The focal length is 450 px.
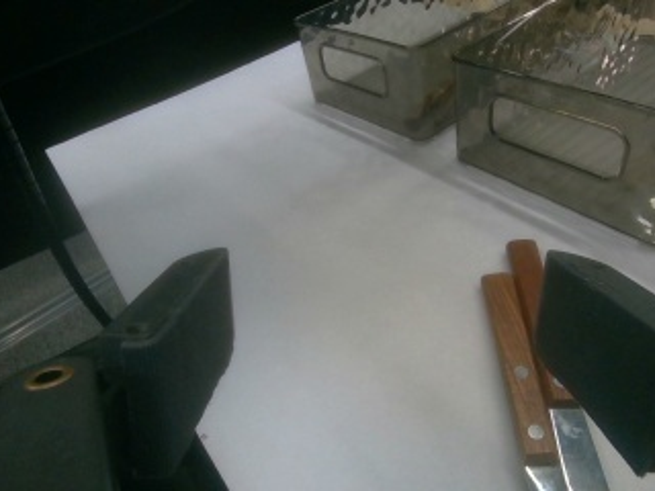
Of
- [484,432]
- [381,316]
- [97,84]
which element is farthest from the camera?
[97,84]

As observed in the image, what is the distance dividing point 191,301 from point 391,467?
14.2cm

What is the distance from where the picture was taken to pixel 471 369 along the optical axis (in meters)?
0.205

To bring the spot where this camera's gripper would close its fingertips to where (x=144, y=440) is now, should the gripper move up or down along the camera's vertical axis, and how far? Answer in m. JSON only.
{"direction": "down", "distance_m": 0.022}

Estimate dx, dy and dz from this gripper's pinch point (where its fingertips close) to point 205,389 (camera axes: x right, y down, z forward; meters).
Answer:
(-0.035, 0.020, -0.029)

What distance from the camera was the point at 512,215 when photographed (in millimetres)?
273

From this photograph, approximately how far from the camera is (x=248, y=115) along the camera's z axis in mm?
444

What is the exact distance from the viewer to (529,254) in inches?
9.26

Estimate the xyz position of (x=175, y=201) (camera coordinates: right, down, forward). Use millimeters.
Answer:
(-121, -35, 359)

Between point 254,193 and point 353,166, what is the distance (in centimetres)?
7.9

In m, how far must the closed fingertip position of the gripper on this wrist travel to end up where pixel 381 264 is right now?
0.154

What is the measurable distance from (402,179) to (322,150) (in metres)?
0.083

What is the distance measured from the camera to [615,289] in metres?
0.078

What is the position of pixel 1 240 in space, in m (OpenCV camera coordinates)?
(-0.913, -0.014, 1.271)

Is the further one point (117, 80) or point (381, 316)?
point (117, 80)

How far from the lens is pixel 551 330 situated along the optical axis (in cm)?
9.2

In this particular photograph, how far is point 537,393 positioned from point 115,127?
0.474 m

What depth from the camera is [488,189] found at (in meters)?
0.296

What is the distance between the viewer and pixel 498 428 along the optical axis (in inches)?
7.23

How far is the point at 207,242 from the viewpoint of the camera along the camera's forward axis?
31.4 centimetres

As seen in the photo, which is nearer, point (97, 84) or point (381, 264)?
point (381, 264)

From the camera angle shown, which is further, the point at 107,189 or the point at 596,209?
the point at 107,189

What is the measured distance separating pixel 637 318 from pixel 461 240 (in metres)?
0.200

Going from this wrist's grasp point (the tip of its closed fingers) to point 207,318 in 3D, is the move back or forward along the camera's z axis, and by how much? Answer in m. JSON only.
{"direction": "back", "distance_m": 0.028}

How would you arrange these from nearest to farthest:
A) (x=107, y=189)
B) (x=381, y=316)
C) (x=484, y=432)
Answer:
(x=484, y=432) → (x=381, y=316) → (x=107, y=189)

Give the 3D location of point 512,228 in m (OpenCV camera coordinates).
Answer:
(0.112, -0.011, 0.266)

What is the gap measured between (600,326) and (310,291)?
19.3cm
